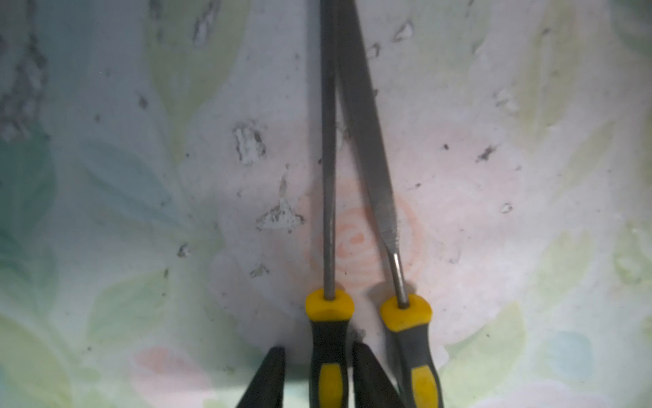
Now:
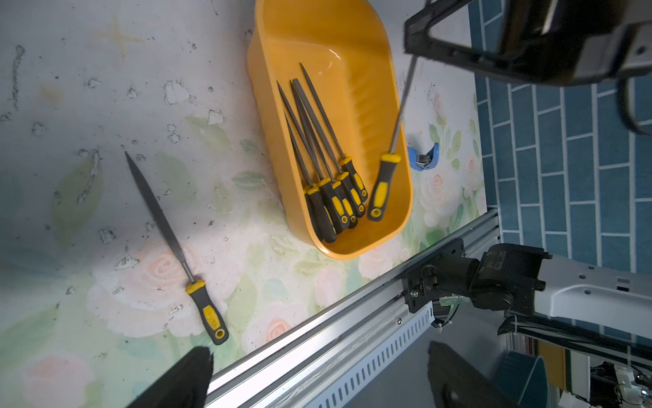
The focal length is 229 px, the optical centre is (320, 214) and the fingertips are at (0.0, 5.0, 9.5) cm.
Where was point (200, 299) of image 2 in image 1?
[411, 348]
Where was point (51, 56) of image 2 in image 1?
out of view
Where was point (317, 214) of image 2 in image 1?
out of view
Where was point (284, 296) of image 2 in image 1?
[577, 376]
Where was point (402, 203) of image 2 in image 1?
out of view
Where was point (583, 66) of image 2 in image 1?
out of view
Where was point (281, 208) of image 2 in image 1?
out of view
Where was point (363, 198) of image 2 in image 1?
out of view
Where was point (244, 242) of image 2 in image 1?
[548, 228]
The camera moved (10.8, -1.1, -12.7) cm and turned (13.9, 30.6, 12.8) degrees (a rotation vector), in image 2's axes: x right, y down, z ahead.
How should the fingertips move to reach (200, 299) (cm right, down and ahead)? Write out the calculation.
Match in image 1: (411, 348)
Lens distortion: small
Without the rotation = (411, 348) rotated by (-13.9, -30.6, -12.8) degrees = (324, 404)
Disparity in x = 324 - 200 = 124 px
Pixels from centre = 324 - 320 = 4 px
Depth = (focal length * move right - pixels from centre * move ahead) / disparity = (229 * 10.8 - 4 * (-12.7)) / 124 = (2473.2 - (-50.8)) / 124 = 2524 / 124 = 20.4 cm
Right of the camera ≈ -10.7 cm
Down from the camera ≈ 7.1 cm
Offset = (right, down, depth) - fingertips = (-10.7, 7.1, 20.4) - (0.0, 5.0, 9.5) = (-10.7, 2.1, 10.9) cm
Between the fingers? no
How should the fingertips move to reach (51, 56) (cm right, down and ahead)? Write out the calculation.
Match in image 1: out of view, so can't triangulate
Depth ≈ 16.1 cm
Right of the camera ≈ -18.9 cm
Down from the camera ≈ -10.4 cm
Offset = (right, down, depth) - fingertips = (-18.9, -10.4, 16.1) - (0.0, 5.0, 9.5) = (-18.9, -15.4, 6.6) cm
Between the fingers? no
